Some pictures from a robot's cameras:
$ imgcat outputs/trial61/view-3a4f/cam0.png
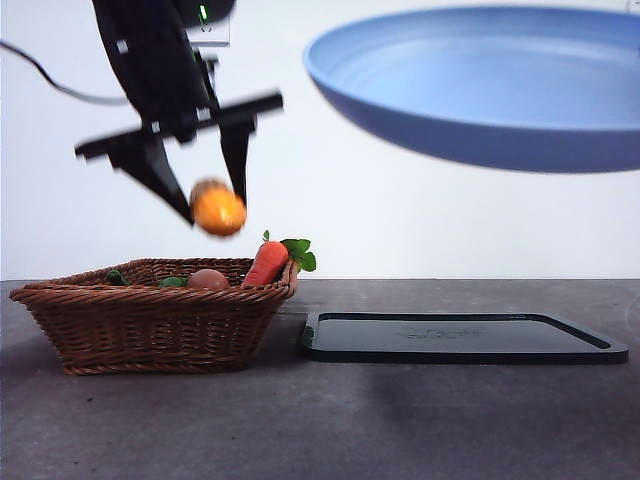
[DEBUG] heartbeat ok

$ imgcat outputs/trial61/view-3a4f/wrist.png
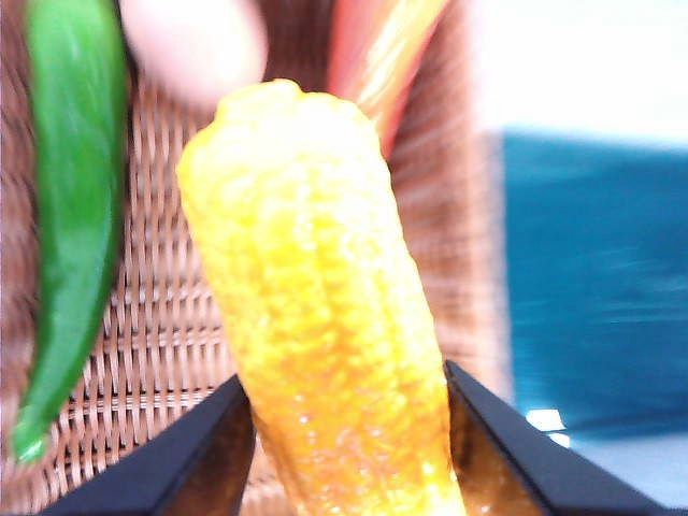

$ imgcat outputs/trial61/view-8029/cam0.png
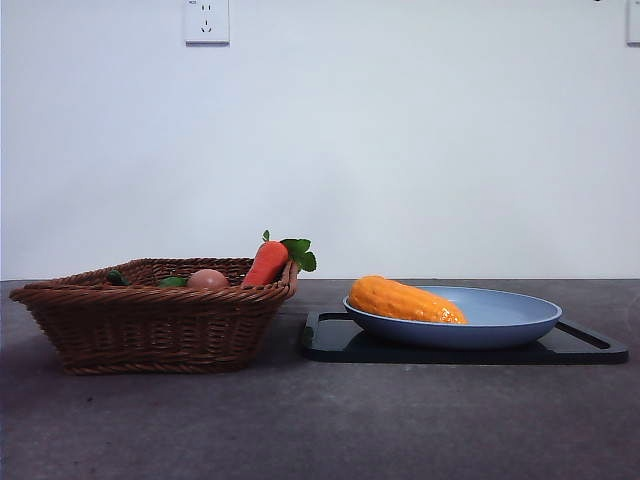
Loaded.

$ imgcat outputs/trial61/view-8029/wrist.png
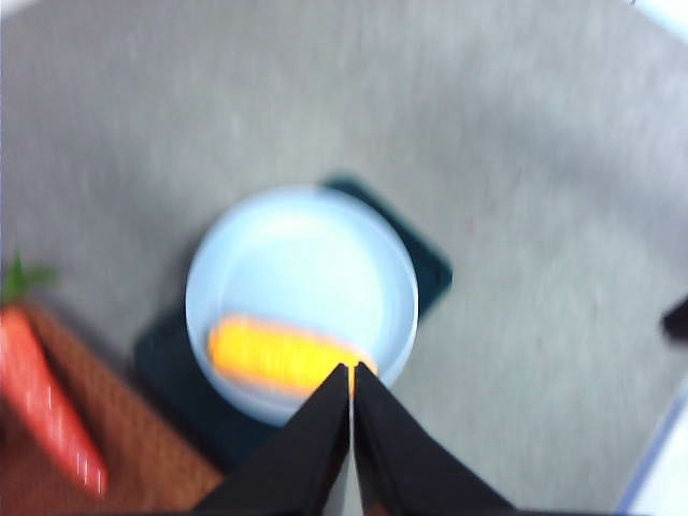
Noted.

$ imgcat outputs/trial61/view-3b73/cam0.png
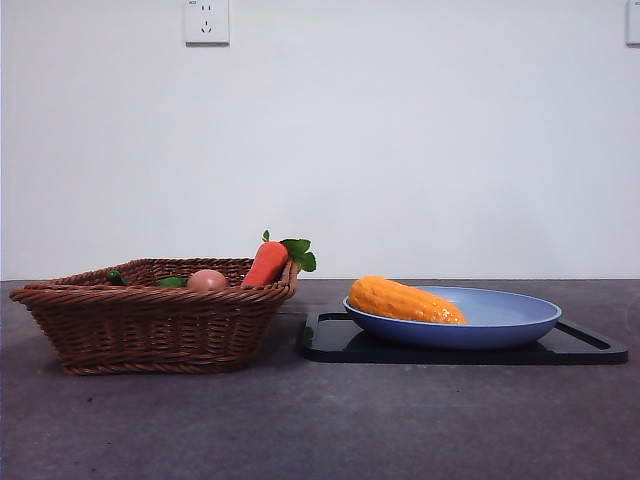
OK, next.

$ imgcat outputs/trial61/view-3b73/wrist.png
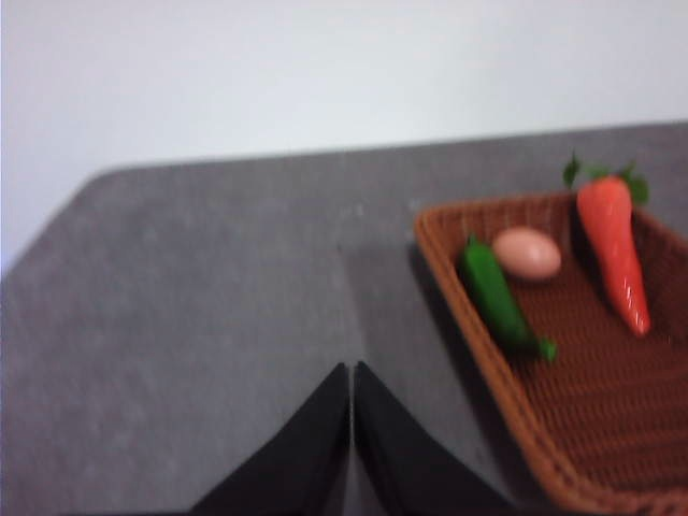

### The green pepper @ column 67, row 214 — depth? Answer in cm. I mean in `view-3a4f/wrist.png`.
About 17.4 cm

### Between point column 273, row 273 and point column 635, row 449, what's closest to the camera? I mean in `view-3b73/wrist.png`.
Point column 635, row 449

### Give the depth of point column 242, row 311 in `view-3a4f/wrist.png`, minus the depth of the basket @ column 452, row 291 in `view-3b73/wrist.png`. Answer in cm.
-24.7 cm

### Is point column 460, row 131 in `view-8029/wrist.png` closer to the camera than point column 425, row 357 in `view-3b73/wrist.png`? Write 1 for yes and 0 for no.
0

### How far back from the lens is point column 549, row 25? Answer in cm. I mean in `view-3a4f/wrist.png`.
About 27.3 cm

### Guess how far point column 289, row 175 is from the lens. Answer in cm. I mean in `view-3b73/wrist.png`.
About 66.5 cm

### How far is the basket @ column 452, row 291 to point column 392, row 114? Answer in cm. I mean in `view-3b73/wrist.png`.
About 45.6 cm

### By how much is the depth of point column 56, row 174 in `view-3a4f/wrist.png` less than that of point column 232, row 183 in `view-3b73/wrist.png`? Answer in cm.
47.9 cm

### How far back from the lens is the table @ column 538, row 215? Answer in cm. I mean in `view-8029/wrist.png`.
About 54.0 cm

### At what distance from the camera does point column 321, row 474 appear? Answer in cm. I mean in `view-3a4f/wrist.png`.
About 9.5 cm

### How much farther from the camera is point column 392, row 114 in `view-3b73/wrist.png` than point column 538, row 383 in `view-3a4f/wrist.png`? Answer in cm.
46.4 cm

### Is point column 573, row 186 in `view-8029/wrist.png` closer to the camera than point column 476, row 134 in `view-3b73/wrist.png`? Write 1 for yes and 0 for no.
1

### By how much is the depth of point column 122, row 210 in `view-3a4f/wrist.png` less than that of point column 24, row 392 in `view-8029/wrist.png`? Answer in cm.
15.0 cm

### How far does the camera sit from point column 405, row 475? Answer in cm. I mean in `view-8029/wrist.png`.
About 7.4 cm

